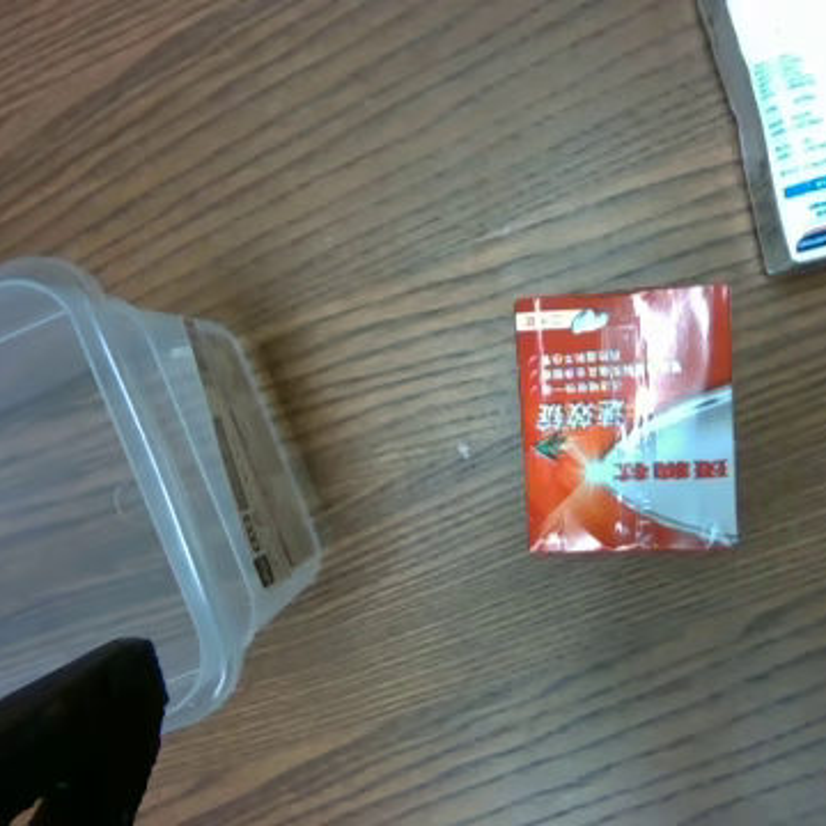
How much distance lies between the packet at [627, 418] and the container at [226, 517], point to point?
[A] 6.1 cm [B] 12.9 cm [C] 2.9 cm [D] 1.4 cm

[B] 12.9 cm

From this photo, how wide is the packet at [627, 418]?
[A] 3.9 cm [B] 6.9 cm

[B] 6.9 cm

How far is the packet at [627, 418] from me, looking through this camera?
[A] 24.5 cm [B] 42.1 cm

[A] 24.5 cm

